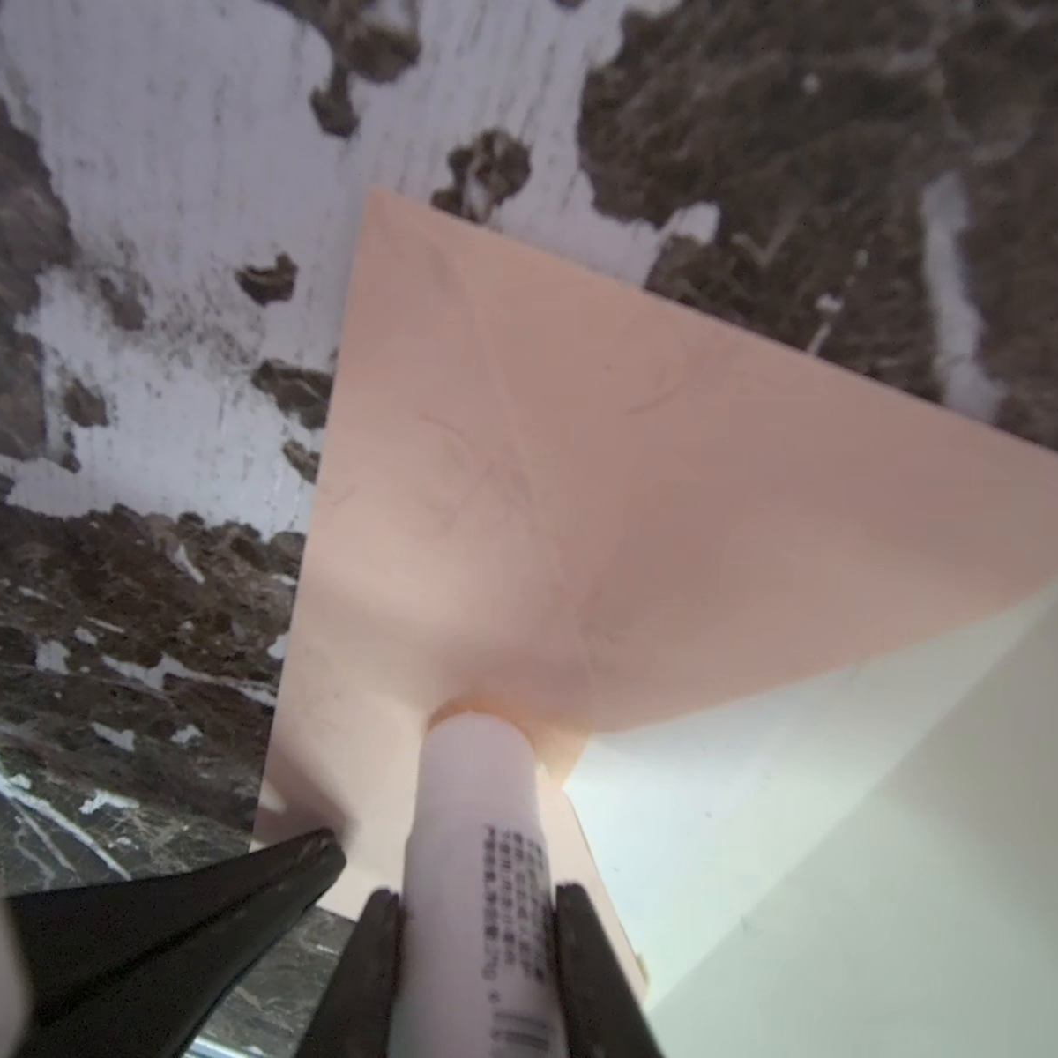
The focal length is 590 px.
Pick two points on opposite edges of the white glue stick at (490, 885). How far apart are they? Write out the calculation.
Physical size ≈ 2.2 cm
Endpoints: (404, 885), (550, 885)
Size in the image = 550 − 404 = 146 px
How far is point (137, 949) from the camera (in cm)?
9.9
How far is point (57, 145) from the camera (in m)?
0.084
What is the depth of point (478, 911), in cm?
8.4
